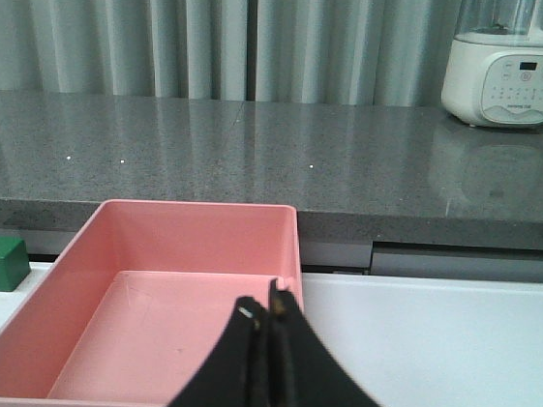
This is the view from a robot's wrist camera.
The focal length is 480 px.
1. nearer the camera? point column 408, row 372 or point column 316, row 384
point column 316, row 384
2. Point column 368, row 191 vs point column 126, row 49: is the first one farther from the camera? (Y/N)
N
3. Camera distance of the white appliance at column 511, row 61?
91.4 cm
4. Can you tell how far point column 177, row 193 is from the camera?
64.3 cm
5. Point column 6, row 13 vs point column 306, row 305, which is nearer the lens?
point column 306, row 305
